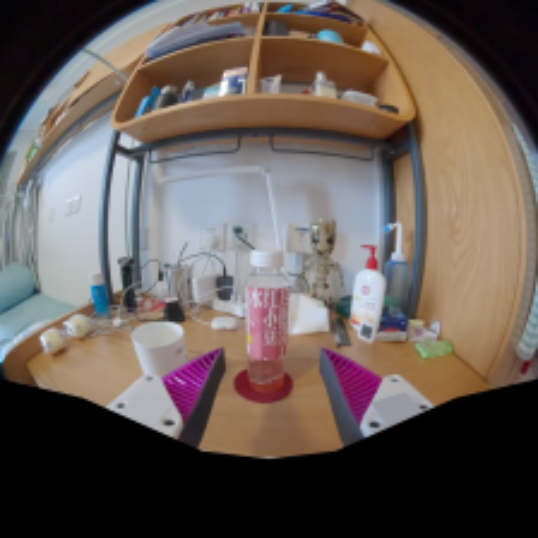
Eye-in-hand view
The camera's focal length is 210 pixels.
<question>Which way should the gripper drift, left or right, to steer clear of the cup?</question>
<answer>right</answer>
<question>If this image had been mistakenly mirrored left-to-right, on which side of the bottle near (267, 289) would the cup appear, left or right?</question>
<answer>right</answer>
